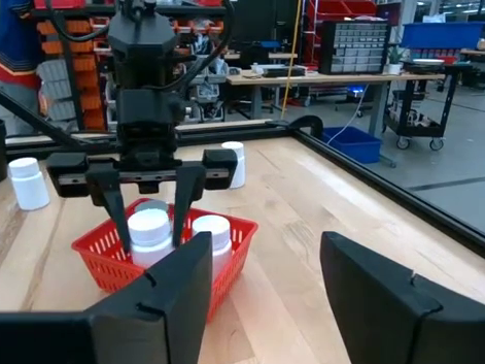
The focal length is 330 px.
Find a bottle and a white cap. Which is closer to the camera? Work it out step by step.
Bottle: at (29, 185), depth: about 46.7 cm
White cap: at (150, 221), depth: about 30.7 cm
Comparison: 30.7 < 46.7
Closer: white cap
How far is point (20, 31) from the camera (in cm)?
228.6
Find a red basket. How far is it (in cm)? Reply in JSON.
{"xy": [113, 269], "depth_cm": 29.7}
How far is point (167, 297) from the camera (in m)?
0.06
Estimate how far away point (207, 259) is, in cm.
8.9
